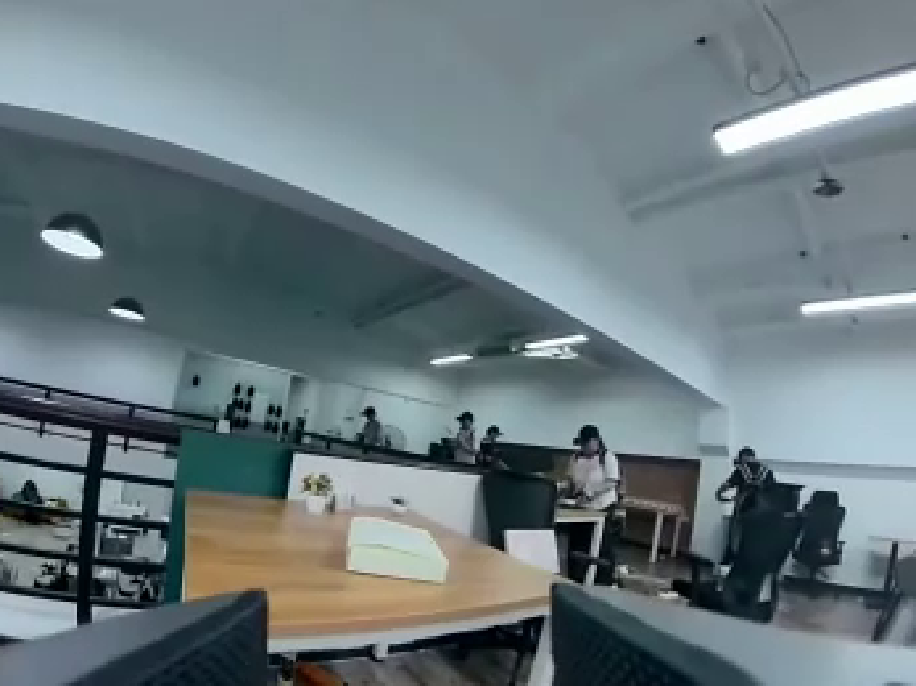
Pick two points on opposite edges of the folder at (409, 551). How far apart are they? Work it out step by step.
Actual span ~ 23.9 cm
Edges: (347, 542), (444, 556)
Apparent span = sqrt((444 - 347)**2 + (556 - 542)**2) = 98 px
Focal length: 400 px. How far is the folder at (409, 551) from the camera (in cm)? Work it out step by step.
Depth = focal length * actual span / apparent span = 400 * 23.9 / 98 = 97.6 cm
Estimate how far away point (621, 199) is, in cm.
315.1
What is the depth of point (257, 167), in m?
1.569
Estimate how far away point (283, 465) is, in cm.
162.3
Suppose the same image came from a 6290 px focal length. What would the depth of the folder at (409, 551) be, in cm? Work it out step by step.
Depth = focal length * actual span / apparent span = 6290 * 23.9 / 98 = 1534.0 cm
